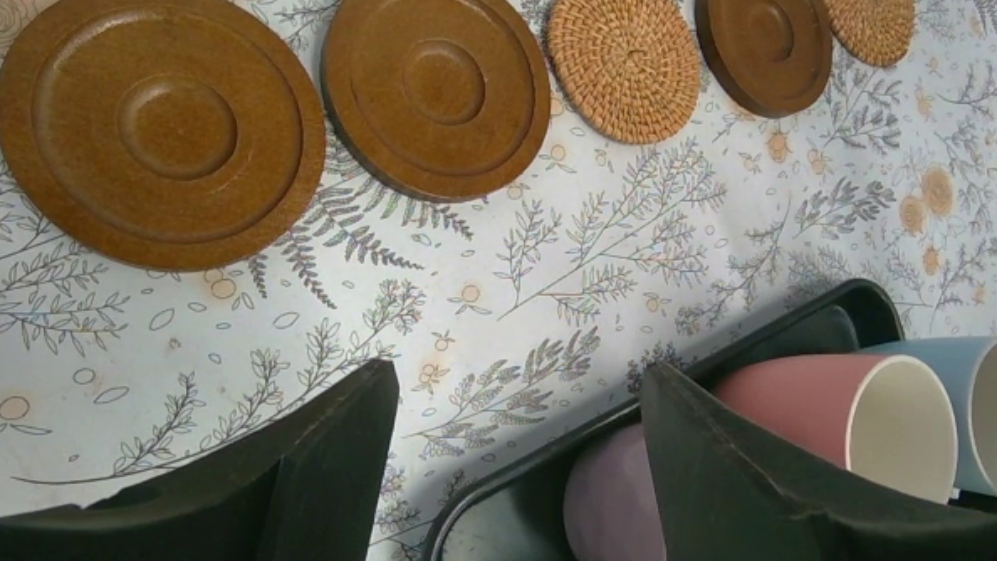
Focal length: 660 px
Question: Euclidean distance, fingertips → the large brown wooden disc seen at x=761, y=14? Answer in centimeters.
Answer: ~35.3 cm

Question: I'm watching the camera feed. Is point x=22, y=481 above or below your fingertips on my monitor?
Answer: below

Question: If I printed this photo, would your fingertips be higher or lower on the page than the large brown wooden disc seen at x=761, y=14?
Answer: lower

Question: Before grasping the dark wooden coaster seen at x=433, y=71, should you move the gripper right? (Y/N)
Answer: N

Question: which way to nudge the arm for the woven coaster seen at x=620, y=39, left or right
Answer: right

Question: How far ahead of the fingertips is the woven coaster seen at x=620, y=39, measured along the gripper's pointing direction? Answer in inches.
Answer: ~9.8 in

